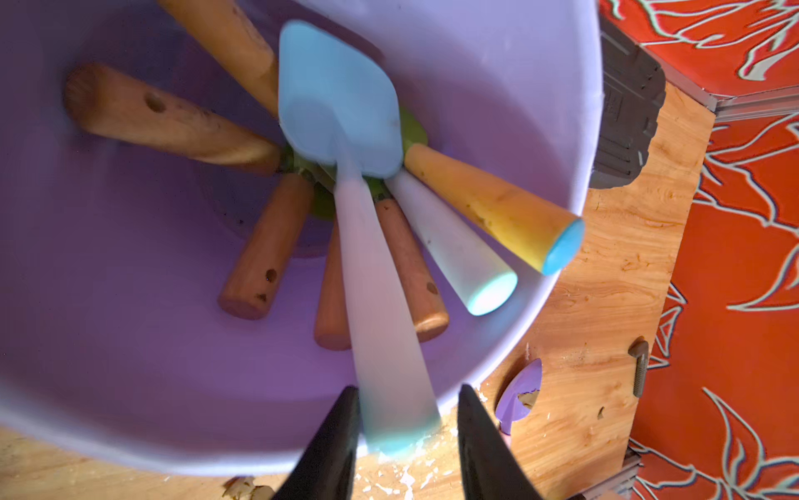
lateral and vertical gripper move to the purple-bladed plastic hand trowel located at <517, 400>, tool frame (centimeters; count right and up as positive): [16.6, -29.0]
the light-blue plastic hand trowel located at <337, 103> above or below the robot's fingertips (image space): above
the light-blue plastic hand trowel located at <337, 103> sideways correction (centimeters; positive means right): -3.0
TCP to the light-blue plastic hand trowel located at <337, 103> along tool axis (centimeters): 7.6
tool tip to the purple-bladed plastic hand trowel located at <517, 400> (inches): 15.5
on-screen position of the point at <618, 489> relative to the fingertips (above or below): below
